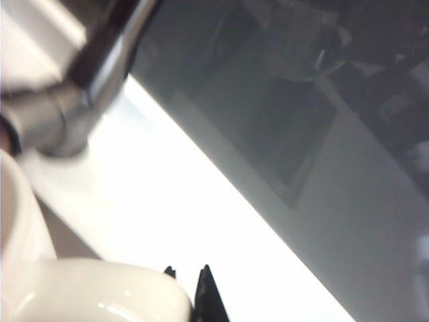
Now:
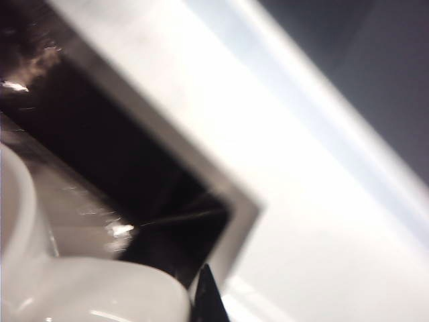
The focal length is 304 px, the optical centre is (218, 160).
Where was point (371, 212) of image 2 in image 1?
out of view
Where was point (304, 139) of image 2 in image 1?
[267, 295]
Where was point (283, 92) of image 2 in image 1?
[242, 251]
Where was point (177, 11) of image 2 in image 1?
[142, 180]
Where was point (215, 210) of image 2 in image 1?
out of view
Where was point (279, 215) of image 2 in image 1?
out of view
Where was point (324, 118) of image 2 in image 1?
[283, 277]
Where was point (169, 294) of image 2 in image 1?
on the gripper
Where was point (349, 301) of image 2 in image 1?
out of view
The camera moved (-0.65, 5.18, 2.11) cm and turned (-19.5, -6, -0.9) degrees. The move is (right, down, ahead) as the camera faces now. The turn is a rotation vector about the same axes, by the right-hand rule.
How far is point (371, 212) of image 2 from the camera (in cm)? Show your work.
Same point in image 1: out of view, so can't triangulate
Depth ≈ 36.0 cm
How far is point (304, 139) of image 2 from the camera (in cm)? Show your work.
Same point in image 1: (267, 295)
Lens distortion: small
Corrected for the turn = (267, 295) rotated by (19.5, 6, 0.9) degrees = (294, 186)
Disparity in y = 186 − 139 = 47 px
Pixels from centre = 186 − 160 = 26 px
Depth = (focal length × move down − pixels from centre × move ahead) / disparity = (304 × 5.18 − 26 × 2.11) / 47 = (1574.72 − 54.86) / 47 = 1519.86 / 47 = 32.3 cm
